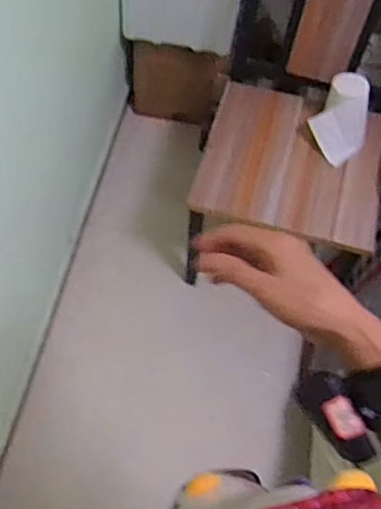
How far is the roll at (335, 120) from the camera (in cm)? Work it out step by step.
Edges: (367, 79), (321, 155)
Real size ≈ 19.2 cm
Size in pixels = √((367 - 321)² + (155 - 79)²) = 89 px
Focal length ≈ 580 px
Depth = focal length × real size / size in pixels = 580 × 19.2 / 89 = 125.1 cm
